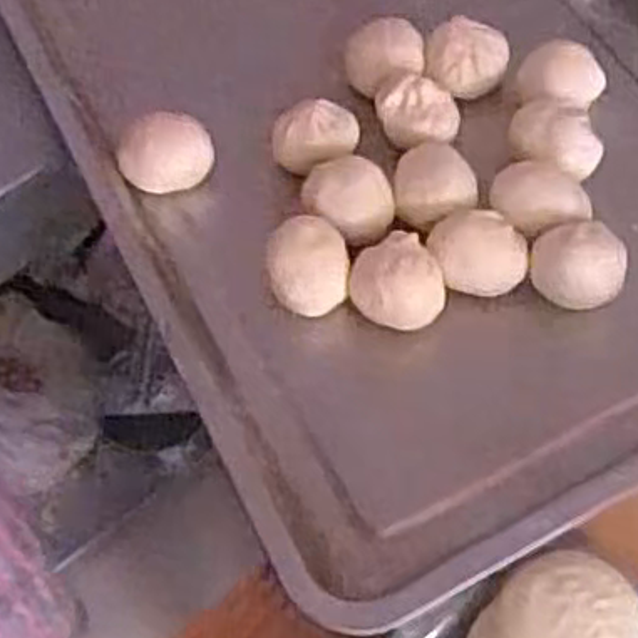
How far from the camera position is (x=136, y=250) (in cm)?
59.4

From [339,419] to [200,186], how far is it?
166mm

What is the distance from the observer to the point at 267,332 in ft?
2.019

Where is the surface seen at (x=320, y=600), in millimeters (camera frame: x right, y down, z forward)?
(1, 120, 495)

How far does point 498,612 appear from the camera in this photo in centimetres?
49.7

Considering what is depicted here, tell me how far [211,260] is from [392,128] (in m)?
0.133

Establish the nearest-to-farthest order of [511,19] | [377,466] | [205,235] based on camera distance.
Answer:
[377,466]
[205,235]
[511,19]

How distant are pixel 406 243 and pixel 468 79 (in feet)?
0.499

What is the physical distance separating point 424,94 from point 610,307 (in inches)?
6.41

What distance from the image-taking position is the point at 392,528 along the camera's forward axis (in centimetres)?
55.2

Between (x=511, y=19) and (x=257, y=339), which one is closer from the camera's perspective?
(x=257, y=339)

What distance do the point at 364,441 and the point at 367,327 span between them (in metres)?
0.070

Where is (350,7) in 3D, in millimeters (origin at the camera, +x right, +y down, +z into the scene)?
(23, -223, 768)

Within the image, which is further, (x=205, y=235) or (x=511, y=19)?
(x=511, y=19)

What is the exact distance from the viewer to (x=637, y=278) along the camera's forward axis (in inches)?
24.27

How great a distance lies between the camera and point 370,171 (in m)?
0.619

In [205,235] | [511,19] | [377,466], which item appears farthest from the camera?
[511,19]

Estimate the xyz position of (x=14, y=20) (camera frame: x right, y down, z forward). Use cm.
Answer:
(-20.0, -19.6, 71.4)

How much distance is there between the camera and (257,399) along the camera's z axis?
0.592 m

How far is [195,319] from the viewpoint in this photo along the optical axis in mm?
598

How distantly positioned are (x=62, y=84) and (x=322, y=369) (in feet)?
0.815

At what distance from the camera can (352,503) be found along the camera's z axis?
56.1cm
